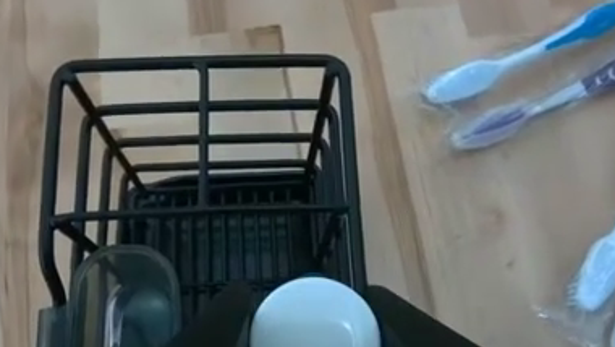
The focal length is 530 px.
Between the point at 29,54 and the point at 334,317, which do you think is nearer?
the point at 334,317

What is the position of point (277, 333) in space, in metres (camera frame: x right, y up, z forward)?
(-0.005, -0.027, 0.086)

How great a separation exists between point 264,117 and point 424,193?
8.3cm

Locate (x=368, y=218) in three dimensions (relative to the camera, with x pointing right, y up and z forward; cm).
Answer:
(2.7, -2.1, 24.1)

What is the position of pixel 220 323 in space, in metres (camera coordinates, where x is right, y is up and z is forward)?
(-0.014, -0.024, 0.083)

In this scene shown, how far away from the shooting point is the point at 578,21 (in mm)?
282

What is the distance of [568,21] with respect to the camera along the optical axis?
288 mm

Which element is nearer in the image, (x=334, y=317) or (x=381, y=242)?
(x=334, y=317)

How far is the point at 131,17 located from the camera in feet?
0.87

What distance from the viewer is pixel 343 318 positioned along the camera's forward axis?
8.8 centimetres

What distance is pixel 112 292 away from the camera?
127 mm

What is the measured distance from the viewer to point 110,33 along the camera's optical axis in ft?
0.86

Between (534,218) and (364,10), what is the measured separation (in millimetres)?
134

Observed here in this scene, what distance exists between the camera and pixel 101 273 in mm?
127

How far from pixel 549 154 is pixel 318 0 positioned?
0.449 feet

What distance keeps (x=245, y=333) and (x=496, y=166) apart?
0.21m

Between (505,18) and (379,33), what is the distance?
67 mm

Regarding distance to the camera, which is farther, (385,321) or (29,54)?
(29,54)

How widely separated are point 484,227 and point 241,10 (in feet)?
0.51

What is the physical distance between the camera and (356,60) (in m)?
0.27

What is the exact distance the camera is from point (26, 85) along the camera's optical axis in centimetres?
25.8
